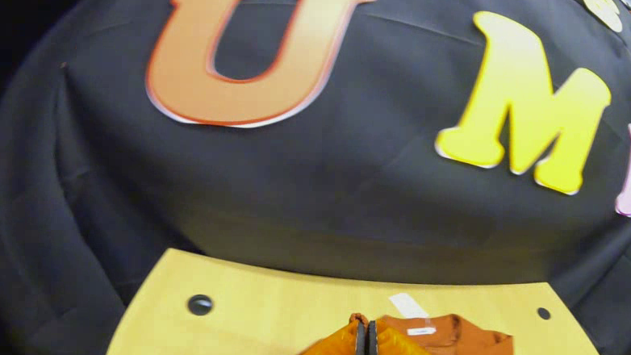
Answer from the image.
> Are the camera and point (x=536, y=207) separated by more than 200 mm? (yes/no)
Yes
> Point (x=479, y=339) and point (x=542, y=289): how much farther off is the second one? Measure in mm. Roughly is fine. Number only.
148
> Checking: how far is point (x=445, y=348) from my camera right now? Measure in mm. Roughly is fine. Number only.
327
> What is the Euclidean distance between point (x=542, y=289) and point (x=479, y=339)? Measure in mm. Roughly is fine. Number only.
395
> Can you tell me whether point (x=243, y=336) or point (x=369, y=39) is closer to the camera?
point (x=369, y=39)
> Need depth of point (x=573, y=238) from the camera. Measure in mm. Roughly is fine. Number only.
375
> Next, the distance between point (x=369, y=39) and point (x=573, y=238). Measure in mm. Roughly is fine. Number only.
667
